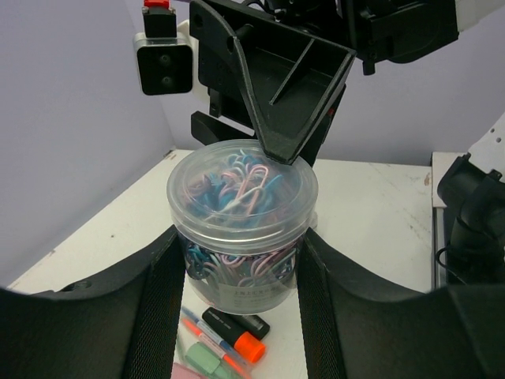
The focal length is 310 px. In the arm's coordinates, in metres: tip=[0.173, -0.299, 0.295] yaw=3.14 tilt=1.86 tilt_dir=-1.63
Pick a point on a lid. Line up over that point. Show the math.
Lid: pixel (241, 185)
Going straight down, the gripper lands at: (240, 242)
Gap right in the picture ≈ 0.010 m
Gap up in the picture ≈ -0.016 m (measured parallel to the ground, though from here the point appears above the landing spot)
Picture right, in the arm's axes = (cos(yaw), sin(yaw)) = (cos(3.14), sin(3.14)) = (-1.000, 0.002)
Picture up, in the arm's axes = (-sin(yaw), cos(yaw)) = (-0.002, -1.000)
Move = gap right × picture right + gap up × picture up = 0.010 × (-1.000, 0.002) + (-0.016) × (-0.002, -1.000) = (-0.010, 0.016) m
Goal = tip + move = (0.173, -0.299) + (-0.010, 0.016) = (0.163, -0.283) m
Length of the move = √((-0.010)² + 0.016²) = 0.019 m
Already lined up (within 0.02 m)? 0.019 < 0.02, so yes
